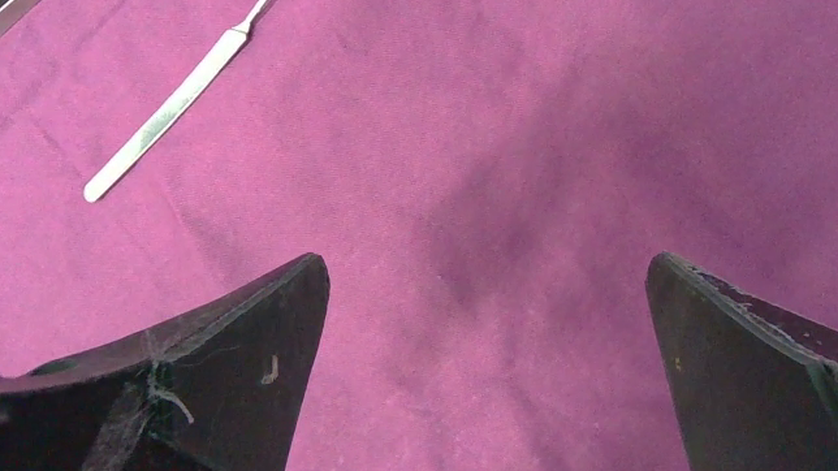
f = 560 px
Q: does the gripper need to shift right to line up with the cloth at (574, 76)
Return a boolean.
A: True
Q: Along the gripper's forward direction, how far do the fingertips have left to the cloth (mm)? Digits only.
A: 95
